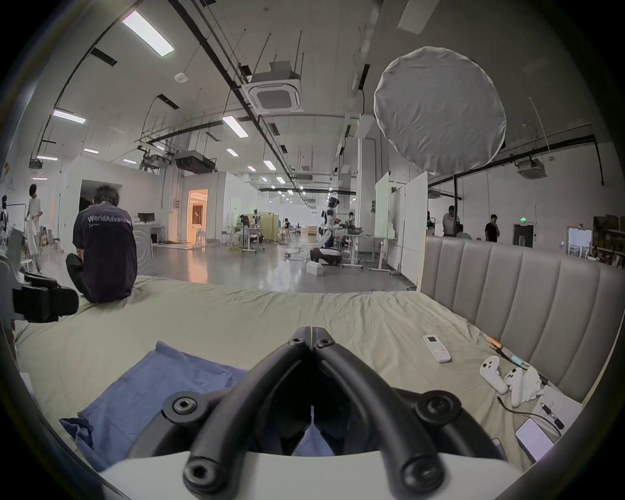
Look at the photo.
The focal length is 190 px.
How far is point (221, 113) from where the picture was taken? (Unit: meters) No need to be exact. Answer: It's 4.32 m away.
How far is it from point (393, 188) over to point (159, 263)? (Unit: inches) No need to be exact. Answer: Approximately 230 in.
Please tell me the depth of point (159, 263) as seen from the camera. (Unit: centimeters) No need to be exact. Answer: Point (159, 263) sits about 331 cm away.
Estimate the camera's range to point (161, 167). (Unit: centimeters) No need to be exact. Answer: Estimated at 548 cm.
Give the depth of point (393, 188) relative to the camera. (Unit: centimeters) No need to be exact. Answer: 403 cm from the camera.
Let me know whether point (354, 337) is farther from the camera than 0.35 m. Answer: Yes.
